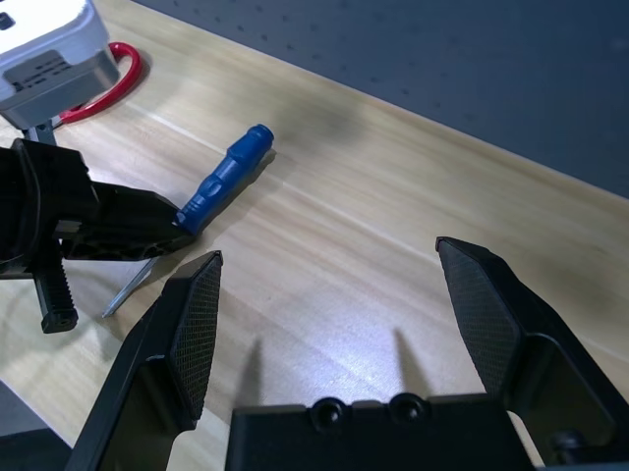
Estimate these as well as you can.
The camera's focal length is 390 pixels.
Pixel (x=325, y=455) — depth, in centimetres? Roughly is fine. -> Roughly 6 cm from the viewpoint.
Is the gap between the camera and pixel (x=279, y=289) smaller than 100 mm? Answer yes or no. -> no
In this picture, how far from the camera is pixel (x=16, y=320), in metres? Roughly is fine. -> About 0.26 m from the camera.
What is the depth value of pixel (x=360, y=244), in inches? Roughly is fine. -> Approximately 10 in.
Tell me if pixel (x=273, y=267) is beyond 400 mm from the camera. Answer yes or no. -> no
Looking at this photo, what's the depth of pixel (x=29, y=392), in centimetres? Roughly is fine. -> I'd estimate 24 cm.
